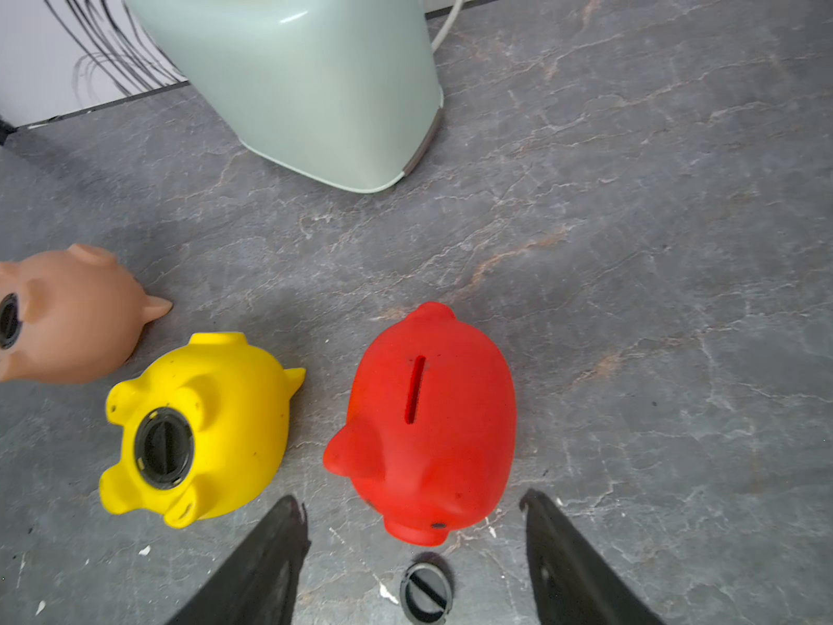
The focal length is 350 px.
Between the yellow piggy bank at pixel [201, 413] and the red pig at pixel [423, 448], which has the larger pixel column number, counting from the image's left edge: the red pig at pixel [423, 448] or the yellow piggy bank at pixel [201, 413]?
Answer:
The red pig.
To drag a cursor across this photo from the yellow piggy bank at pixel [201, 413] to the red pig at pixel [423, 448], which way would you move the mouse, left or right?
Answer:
Right.
